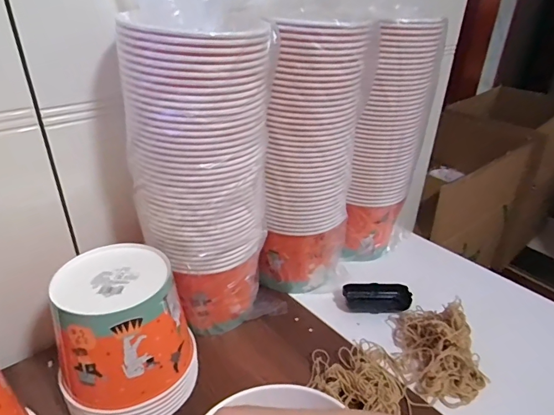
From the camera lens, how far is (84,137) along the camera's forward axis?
20.85 inches

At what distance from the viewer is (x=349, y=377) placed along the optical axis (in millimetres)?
531

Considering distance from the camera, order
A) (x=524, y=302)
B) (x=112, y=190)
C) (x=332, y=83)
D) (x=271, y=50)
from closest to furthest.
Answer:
1. (x=271, y=50)
2. (x=332, y=83)
3. (x=112, y=190)
4. (x=524, y=302)

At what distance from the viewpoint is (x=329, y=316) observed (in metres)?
0.661

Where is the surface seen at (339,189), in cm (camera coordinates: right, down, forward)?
(9.4, -2.7, 61.8)

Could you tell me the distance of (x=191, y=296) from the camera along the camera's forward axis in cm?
56.3

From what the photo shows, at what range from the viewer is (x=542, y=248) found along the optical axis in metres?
2.265

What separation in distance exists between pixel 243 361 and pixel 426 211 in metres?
0.839

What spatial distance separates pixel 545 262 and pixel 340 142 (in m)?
2.218

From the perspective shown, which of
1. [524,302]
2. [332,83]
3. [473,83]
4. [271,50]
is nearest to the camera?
[271,50]

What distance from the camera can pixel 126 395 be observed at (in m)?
0.462

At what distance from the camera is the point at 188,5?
1.430 feet

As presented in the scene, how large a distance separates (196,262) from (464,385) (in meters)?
0.392

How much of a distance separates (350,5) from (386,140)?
0.683ft

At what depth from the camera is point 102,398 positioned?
458 millimetres

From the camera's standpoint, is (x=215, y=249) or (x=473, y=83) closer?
(x=215, y=249)

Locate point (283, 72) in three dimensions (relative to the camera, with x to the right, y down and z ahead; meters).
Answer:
(0.008, -0.166, 0.509)

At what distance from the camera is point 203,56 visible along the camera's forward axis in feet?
1.336

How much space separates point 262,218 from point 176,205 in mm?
135

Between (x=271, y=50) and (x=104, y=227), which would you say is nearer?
(x=271, y=50)

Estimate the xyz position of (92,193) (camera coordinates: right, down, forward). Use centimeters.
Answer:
(-25.2, -1.9, 56.7)

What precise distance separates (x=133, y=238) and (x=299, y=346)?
0.292 metres

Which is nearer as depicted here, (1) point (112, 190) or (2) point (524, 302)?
(1) point (112, 190)
